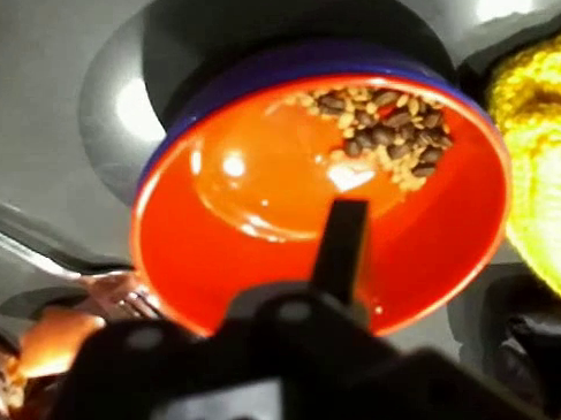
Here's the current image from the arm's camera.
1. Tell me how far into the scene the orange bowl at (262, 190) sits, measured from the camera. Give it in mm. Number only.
354
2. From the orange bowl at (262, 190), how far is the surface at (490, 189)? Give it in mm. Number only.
94
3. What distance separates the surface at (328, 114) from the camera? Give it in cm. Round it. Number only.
32
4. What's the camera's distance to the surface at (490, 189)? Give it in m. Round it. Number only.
0.32
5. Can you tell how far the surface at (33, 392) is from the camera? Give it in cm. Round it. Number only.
43
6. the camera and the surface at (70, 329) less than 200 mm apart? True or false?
false
